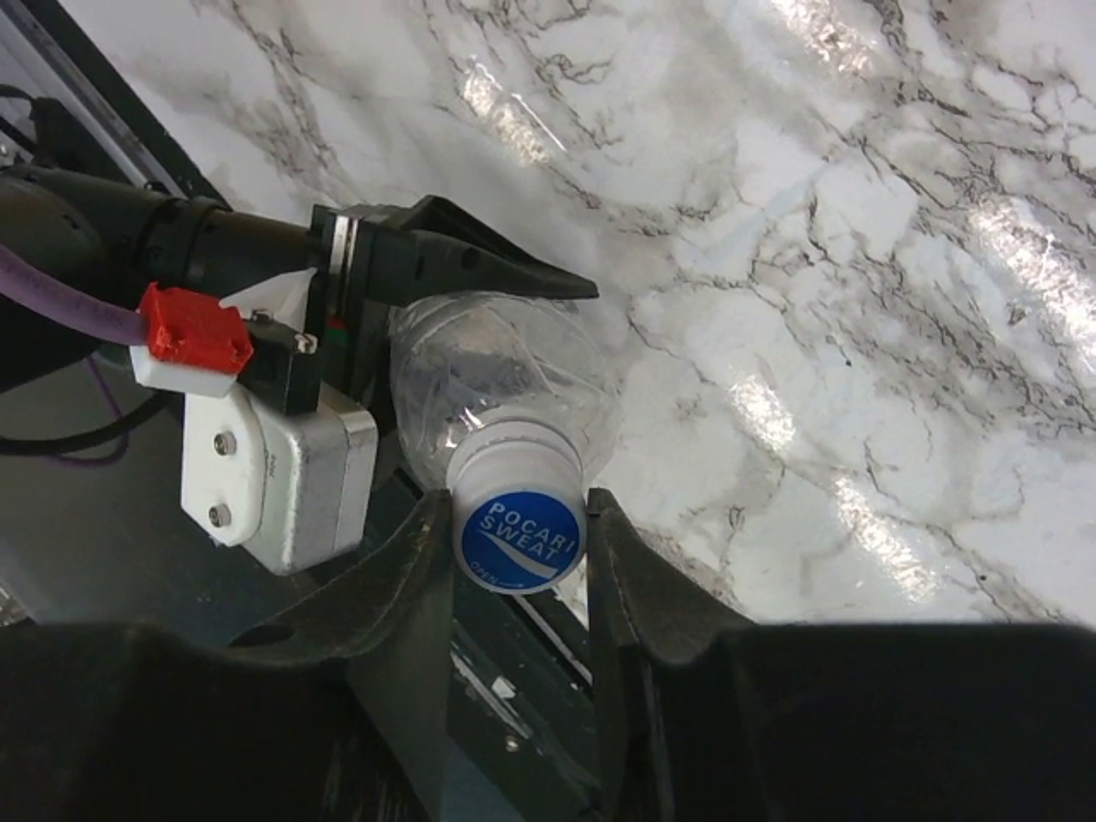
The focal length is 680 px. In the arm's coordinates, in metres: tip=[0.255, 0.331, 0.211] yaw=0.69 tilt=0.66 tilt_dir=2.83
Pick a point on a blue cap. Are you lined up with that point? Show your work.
Blue cap: pixel (521, 542)
Spot straight below the gripper: (525, 503)
Error right in the image ≈ 0.004 m
Error up in the image ≈ -0.003 m
Image right, in the arm's axes = (cos(yaw), sin(yaw)) = (cos(0.69), sin(0.69)) = (0.771, 0.637)
Image up, in the arm's axes = (-sin(yaw), cos(yaw)) = (-0.637, 0.771)
Move = error right * image right + error up * image up = 0.004 * (0.771, 0.637) + (-0.003) * (-0.637, 0.771) = (0.005, 0.000) m
New position = tip + move = (0.255, 0.331) + (0.005, 0.000) = (0.260, 0.331) m
Distance to move = sqrt(0.005^2 + 0.000^2) = 0.005 m
Lined up (within 0.02 m)? 0.005 < 0.02, so yes
